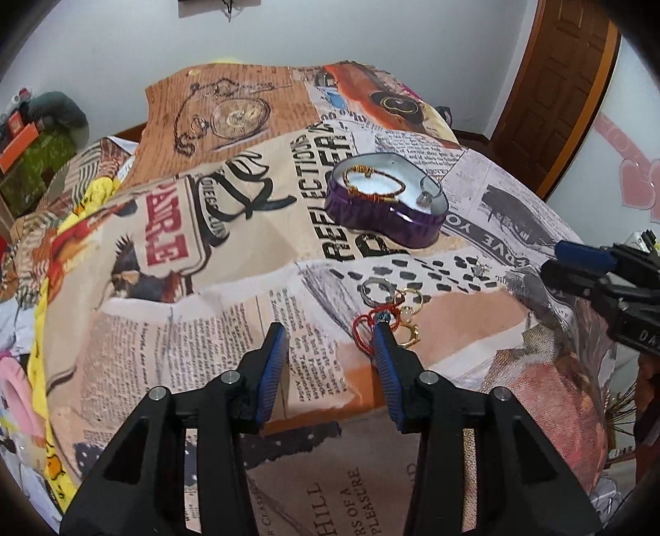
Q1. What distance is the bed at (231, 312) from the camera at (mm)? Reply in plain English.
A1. It's about 149 millimetres away.

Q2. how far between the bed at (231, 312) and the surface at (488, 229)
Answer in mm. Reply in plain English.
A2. I get 243 millimetres.

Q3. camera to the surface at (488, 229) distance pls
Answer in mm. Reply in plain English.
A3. Around 220 millimetres.

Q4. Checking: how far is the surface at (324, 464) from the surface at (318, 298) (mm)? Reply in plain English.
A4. Looks like 94 millimetres.

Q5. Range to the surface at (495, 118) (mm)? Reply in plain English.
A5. 1571 millimetres from the camera.

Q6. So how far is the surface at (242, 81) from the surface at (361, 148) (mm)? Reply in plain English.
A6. Close to 424 millimetres.

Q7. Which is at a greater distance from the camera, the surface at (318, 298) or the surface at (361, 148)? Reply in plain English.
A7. The surface at (361, 148) is farther.

